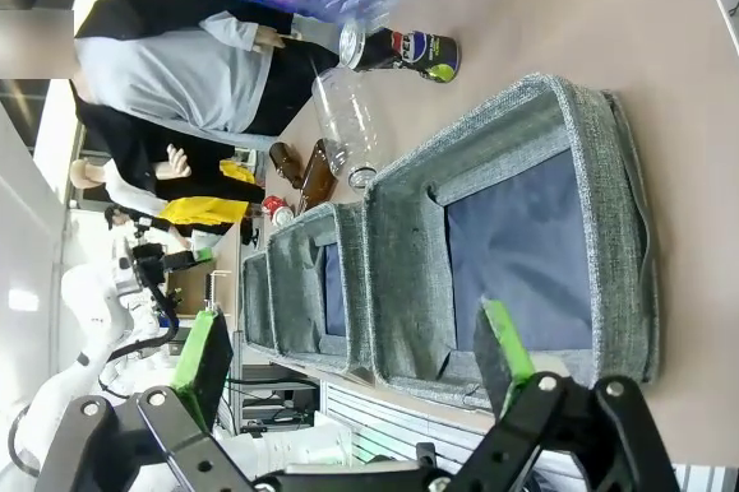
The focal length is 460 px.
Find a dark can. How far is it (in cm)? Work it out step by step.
Pixel: (430, 55)
Endpoints: (339, 44), (458, 61)
Size in the image = sqrt((458 - 339)**2 + (61 - 44)**2) = 120 px
True size ~ 13.8 cm
Distance = focal length * true size / size in the image = 460 * 13.8 / 120 = 52.9 cm
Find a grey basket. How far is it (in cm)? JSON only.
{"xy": [546, 116], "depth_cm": 33.9}
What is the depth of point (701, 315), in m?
0.228
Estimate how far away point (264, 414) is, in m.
2.382
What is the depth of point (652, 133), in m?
0.278
